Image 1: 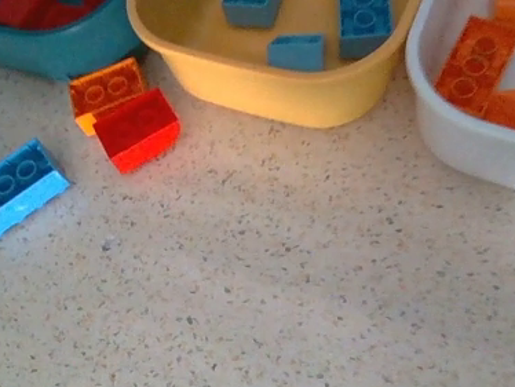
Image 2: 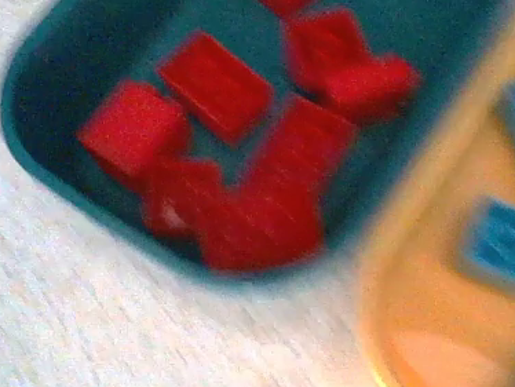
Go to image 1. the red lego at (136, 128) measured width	48 millimetres
